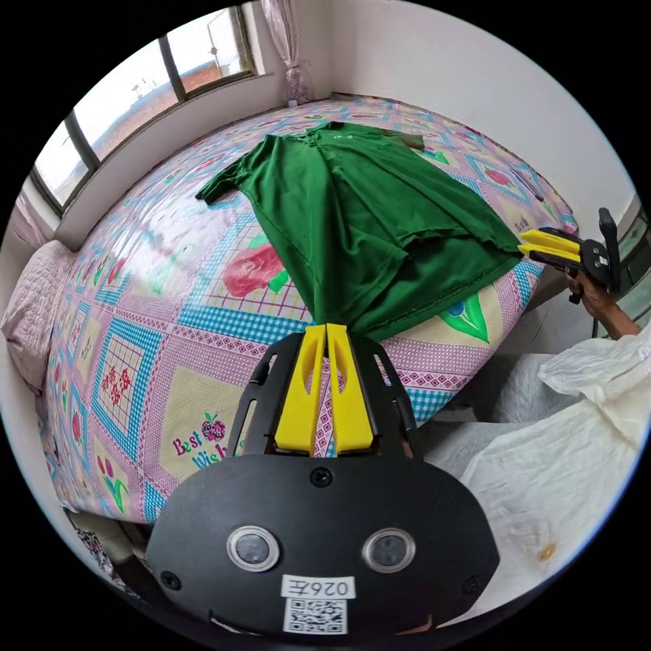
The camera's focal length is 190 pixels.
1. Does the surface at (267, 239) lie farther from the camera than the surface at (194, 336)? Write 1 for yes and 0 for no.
1
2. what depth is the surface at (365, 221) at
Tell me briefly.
From where the picture was taken, the surface at (365, 221) is about 28.1 cm away.
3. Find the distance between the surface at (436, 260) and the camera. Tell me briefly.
The surface at (436, 260) has a depth from the camera of 25.4 cm.
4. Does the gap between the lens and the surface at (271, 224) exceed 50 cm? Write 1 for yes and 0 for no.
0
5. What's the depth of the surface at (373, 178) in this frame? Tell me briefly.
The surface at (373, 178) lies at roughly 32.2 cm from the camera.
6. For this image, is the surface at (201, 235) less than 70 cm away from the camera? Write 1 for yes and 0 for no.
1
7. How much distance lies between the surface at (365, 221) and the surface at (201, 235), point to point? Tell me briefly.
A string stretched from the surface at (365, 221) to the surface at (201, 235) would measure 33.2 cm.
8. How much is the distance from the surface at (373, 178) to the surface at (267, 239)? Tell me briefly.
From the surface at (373, 178) to the surface at (267, 239) it is 26.5 cm.
